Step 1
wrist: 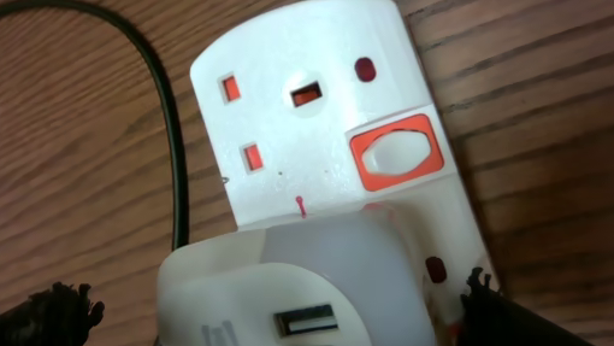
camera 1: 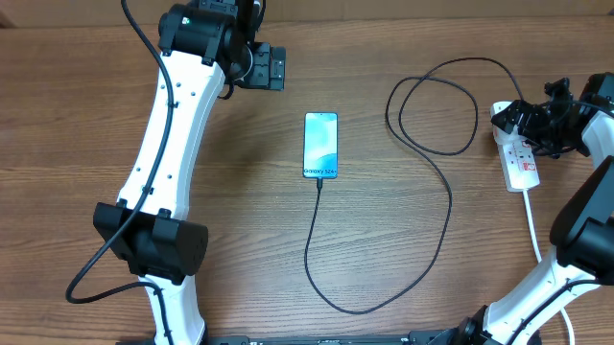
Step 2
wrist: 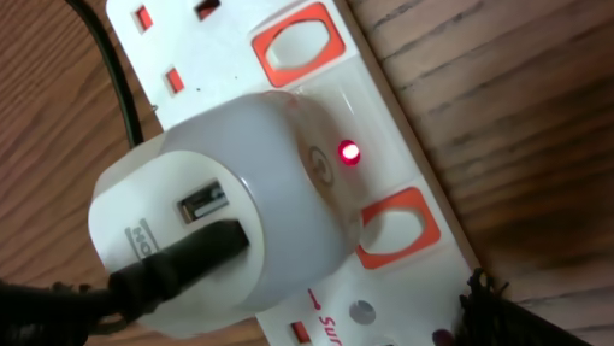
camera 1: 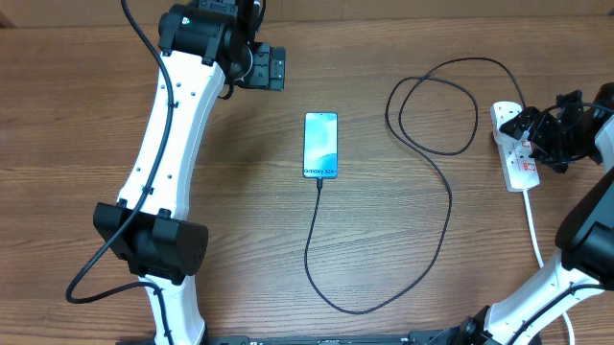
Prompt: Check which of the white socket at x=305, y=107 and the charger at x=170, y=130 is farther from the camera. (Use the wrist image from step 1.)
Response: The charger.

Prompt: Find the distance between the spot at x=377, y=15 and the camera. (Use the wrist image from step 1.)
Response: ~104 mm.

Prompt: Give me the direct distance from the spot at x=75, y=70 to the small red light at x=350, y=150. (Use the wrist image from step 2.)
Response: ~139 mm.

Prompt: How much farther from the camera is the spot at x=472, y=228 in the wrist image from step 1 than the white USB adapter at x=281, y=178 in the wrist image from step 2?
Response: 28 mm.

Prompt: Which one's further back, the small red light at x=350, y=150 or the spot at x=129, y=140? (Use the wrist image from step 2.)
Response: The spot at x=129, y=140.

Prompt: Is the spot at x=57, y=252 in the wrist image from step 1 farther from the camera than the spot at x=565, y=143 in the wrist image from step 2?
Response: Yes.

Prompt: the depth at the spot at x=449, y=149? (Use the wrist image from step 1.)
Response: ~105 mm.

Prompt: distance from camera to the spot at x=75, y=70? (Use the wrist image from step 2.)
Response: ~167 mm.

